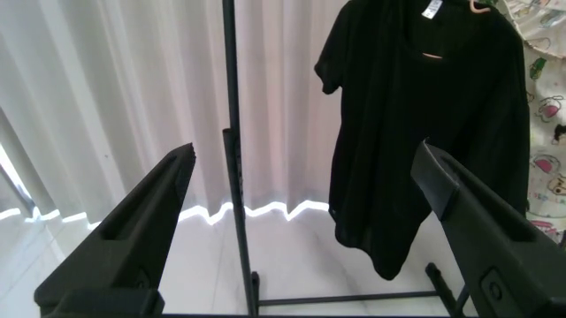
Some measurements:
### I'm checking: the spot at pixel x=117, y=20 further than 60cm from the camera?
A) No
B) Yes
B

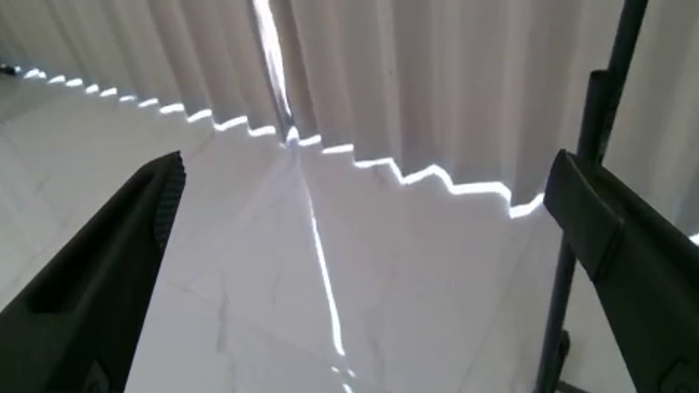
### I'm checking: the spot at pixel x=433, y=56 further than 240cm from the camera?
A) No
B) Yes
A

